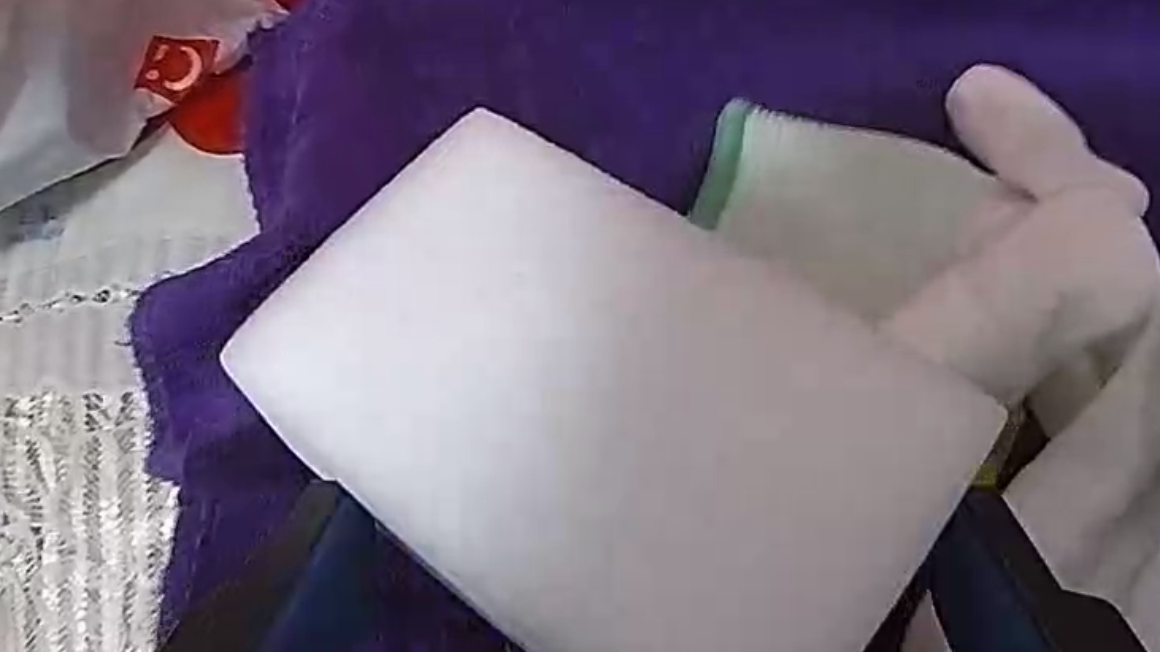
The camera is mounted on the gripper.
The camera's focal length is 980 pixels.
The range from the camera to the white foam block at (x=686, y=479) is 105 millimetres.
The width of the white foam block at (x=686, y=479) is 52 millimetres.
